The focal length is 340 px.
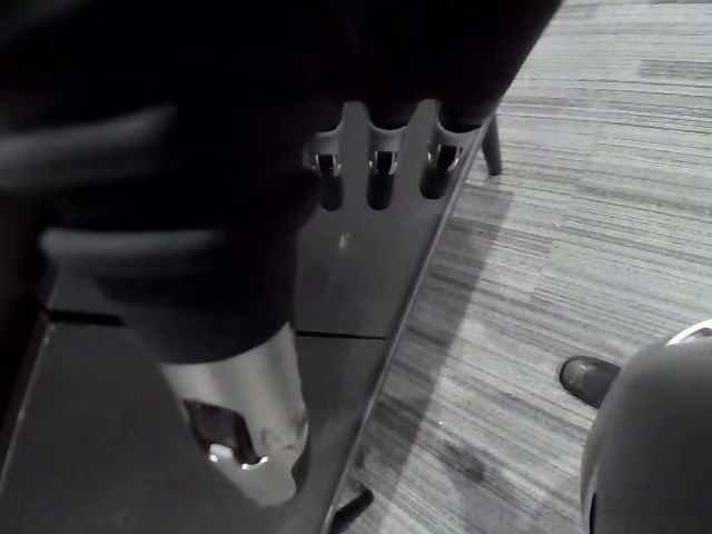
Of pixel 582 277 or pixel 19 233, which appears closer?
pixel 19 233

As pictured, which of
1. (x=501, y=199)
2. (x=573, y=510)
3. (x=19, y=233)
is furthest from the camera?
(x=501, y=199)

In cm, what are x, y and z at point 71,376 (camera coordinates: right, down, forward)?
(-12.4, 4.4, 15.1)

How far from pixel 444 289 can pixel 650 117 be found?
42.6 cm

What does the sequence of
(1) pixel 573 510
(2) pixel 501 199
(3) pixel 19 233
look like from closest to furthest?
(3) pixel 19 233 → (1) pixel 573 510 → (2) pixel 501 199

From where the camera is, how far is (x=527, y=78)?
2.094 ft

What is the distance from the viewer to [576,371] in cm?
49.8

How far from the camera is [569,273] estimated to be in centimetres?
54.7

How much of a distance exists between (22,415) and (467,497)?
2.037 feet

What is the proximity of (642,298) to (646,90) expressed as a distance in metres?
0.34

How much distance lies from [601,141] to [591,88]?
0.11 metres

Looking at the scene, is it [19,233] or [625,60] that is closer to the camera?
[19,233]

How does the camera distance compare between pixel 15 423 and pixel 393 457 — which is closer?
pixel 15 423

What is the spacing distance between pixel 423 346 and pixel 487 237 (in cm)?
23.6

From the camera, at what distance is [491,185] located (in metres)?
0.63

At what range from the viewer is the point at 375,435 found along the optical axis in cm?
65.2

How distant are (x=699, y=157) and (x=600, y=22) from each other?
0.31 meters

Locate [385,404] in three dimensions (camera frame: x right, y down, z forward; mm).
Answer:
(77, 245, 656)

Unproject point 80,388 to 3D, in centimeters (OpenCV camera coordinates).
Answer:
(-12.3, 5.1, 15.5)

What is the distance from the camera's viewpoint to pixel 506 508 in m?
0.53

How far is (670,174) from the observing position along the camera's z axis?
1.657ft

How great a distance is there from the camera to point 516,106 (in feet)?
2.09

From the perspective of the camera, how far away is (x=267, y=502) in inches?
3.22
